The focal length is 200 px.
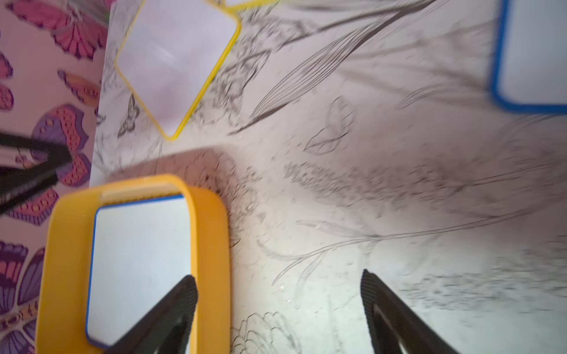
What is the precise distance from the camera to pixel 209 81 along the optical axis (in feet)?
1.014

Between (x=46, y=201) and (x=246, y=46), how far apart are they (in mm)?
541

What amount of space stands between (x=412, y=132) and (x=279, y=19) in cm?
21.6

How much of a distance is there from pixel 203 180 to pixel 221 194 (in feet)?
0.136

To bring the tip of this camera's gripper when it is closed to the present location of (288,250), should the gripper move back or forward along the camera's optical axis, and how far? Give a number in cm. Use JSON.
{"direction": "forward", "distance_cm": 12.7}

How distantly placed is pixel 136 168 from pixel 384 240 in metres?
0.414

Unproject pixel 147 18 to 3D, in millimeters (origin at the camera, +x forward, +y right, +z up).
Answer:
(419, -277, 306)

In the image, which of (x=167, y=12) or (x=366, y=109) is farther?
(x=167, y=12)

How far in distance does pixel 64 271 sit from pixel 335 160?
466mm

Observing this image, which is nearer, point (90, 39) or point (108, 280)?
point (108, 280)

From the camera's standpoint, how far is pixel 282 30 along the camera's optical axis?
26.2cm

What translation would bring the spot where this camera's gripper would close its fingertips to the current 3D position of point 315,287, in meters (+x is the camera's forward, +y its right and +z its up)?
(0.109, 0.038, -0.059)

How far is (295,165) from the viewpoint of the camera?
0.231m

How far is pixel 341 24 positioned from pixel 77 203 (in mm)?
487

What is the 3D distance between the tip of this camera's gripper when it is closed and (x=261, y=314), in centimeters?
16.7

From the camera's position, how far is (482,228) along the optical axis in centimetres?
15.5

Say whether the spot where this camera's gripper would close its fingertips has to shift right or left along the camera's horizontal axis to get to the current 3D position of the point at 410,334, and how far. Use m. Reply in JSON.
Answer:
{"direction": "right", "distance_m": 0.041}

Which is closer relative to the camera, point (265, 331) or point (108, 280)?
point (265, 331)

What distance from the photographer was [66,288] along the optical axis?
0.330 m

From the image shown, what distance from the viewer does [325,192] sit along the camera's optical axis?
0.695 feet

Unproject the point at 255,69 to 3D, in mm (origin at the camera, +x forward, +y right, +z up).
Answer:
(275, -32, 134)

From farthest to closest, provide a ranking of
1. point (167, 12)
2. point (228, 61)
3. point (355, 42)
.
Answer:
point (167, 12)
point (228, 61)
point (355, 42)

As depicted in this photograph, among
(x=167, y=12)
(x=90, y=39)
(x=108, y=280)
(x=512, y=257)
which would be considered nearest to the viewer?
(x=512, y=257)

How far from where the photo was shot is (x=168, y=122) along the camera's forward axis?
339 millimetres

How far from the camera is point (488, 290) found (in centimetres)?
14.9

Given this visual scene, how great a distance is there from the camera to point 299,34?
0.250m

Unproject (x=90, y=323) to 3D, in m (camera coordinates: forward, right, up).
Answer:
(0.343, -0.323, -0.242)
